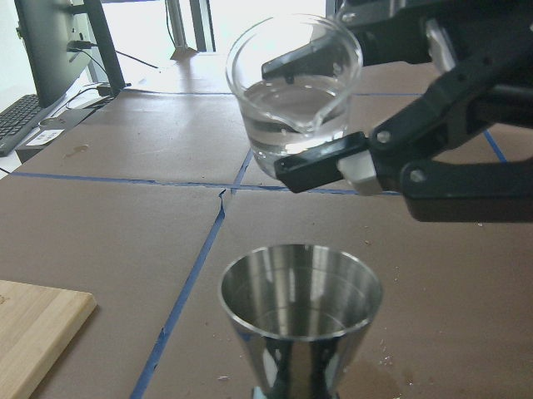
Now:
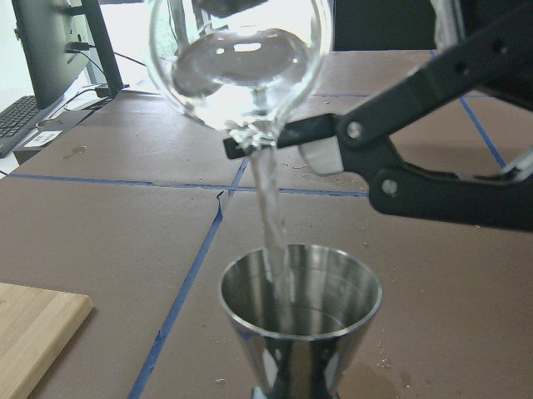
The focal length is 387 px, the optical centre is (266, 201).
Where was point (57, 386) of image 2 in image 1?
[61, 383]
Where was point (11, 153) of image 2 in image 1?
[13, 151]
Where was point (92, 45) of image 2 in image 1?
[94, 43]
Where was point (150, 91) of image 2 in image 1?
[152, 89]
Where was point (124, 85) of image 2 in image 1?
[126, 83]
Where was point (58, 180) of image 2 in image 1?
[61, 179]
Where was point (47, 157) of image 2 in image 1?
[49, 155]
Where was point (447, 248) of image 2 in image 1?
[449, 246]
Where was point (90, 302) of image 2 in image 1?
[93, 300]
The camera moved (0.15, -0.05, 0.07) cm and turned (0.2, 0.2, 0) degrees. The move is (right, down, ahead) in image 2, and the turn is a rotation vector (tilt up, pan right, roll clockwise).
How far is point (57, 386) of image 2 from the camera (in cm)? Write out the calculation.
Match in image 1: (61, 383)
Lens distortion: small
Corrected for the turn = (61, 383) rotated by (-0.2, -0.2, 0) degrees = (59, 385)
Parallax in x = 59 - 57 = 2 px, too small to triangulate
Estimated depth: about 33.3 cm
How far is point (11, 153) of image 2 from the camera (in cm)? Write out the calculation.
Match in image 1: (13, 151)
Lens distortion: small
Corrected for the turn = (13, 151) rotated by (-0.2, -0.2, 0) degrees = (11, 152)
Parallax in y = 152 - 153 = -1 px, too small to triangulate
Estimated depth: about 95.9 cm
